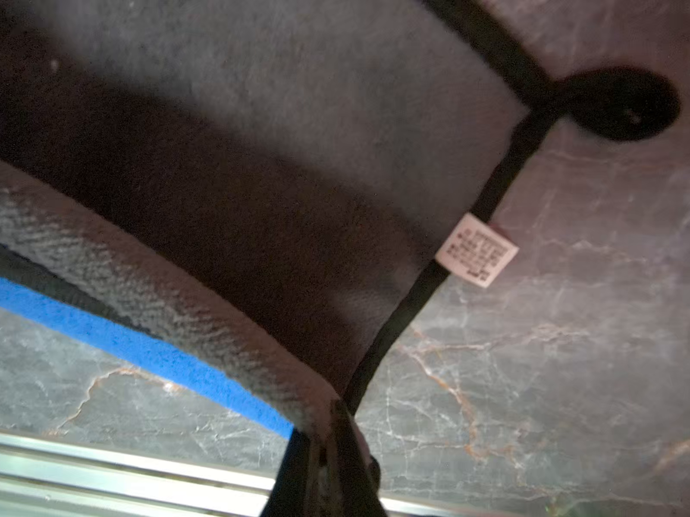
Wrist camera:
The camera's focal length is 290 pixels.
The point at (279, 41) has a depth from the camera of 0.10m.
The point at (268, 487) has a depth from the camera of 0.19m.
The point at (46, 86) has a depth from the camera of 0.10m.
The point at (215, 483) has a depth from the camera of 0.19m.
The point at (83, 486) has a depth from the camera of 0.19m.
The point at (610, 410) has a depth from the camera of 0.17m.
